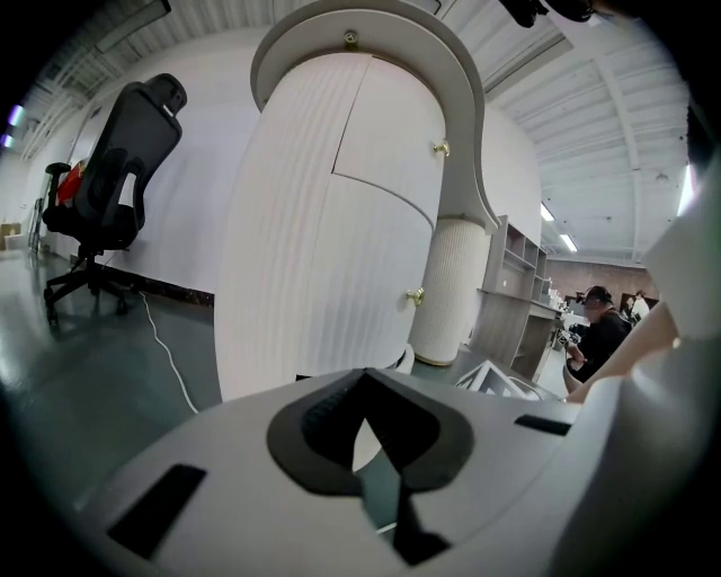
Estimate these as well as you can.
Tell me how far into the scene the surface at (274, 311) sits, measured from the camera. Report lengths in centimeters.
16.3

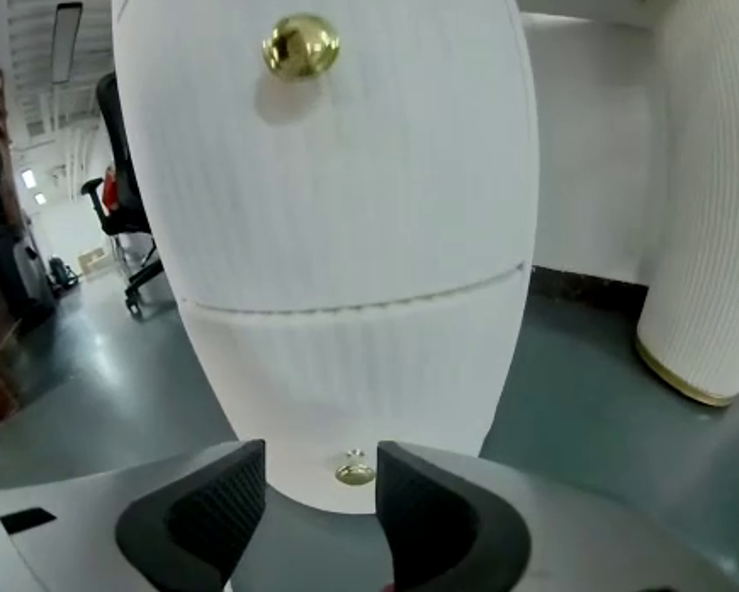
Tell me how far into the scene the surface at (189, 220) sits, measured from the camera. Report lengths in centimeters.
12.0

